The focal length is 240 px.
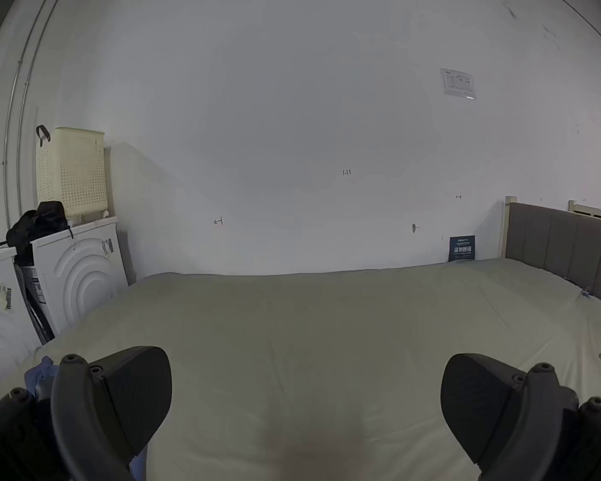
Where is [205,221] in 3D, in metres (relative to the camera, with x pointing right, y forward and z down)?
(-0.482, 1.166, -0.096)

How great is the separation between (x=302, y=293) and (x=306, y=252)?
29.7cm

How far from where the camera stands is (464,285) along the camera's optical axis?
31.31 inches

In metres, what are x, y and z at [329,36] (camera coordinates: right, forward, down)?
(0.137, 0.932, -1.026)

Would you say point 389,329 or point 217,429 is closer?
point 217,429

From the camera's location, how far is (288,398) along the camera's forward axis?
0.411 metres

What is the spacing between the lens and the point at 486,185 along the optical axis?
41.51 inches

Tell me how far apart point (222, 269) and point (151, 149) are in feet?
2.508

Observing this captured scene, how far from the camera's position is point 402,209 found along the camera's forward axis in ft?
3.652

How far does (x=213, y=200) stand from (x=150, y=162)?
0.439 meters

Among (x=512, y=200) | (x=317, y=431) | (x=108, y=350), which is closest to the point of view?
(x=317, y=431)

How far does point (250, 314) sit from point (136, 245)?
94.1 centimetres

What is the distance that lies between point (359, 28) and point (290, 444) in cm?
158.6

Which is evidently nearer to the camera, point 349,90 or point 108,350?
point 108,350

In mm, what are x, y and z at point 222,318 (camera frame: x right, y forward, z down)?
(-255, 743, 253)

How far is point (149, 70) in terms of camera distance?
3.222 feet

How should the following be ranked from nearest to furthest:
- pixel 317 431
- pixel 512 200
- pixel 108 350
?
pixel 317 431
pixel 108 350
pixel 512 200

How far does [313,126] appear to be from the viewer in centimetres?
104.8

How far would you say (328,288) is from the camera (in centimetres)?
93.3

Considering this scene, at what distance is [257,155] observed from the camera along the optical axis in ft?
3.564

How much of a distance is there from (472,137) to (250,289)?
4.442ft

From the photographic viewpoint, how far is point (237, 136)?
1.069 metres
